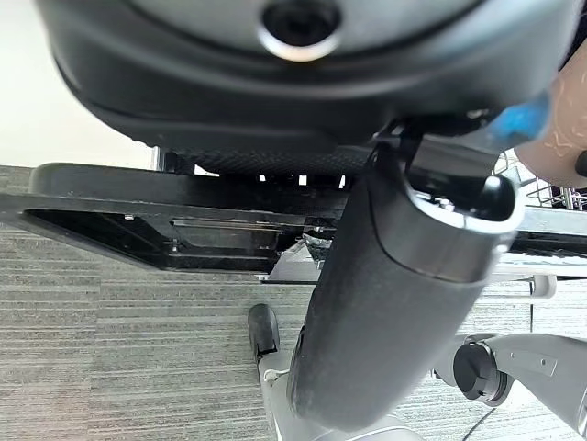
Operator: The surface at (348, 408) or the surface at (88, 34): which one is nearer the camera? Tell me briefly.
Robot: The surface at (88, 34) is nearer the lens.
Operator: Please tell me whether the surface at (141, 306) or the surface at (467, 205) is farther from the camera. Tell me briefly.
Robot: The surface at (141, 306), by depth.
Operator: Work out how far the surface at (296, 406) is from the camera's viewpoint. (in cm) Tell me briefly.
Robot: Roughly 12.0 cm from the viewpoint.
